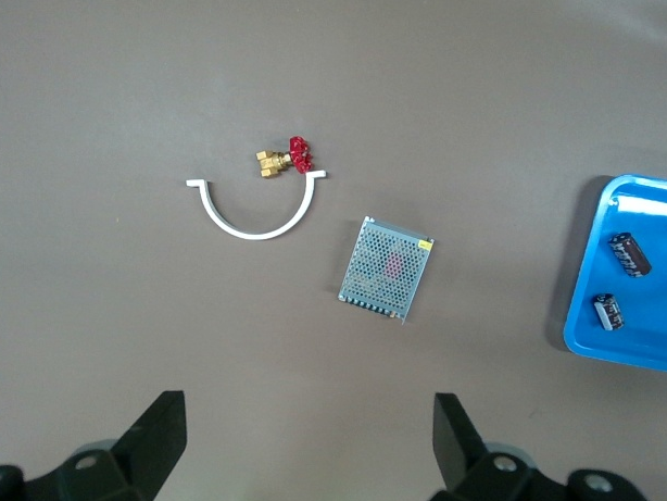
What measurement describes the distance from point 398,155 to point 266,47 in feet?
0.79

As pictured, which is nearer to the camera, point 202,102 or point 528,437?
point 202,102

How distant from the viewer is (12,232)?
641mm

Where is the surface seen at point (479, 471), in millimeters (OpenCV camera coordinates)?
(36, 54, 102)

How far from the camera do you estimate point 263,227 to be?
627 millimetres

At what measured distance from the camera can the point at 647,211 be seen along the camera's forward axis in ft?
1.96

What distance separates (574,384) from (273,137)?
588 mm

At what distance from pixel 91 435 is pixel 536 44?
89.9 cm

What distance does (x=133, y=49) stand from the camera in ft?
1.97

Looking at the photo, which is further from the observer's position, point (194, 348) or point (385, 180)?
point (194, 348)

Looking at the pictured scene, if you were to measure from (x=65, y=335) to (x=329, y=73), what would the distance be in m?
0.57

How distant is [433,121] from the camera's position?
0.60m

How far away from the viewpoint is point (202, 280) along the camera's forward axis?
64.1cm

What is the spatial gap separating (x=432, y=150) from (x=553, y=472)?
0.54 metres

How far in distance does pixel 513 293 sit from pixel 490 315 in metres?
0.05

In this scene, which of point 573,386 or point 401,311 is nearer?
point 401,311

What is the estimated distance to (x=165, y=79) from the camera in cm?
60.4

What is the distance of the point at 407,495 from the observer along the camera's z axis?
2.204ft

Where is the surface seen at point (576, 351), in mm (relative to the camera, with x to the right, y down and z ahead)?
(353, 147, 604)

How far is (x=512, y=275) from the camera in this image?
24.44 inches

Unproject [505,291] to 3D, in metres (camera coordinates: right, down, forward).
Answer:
(0.257, 0.062, 0.624)
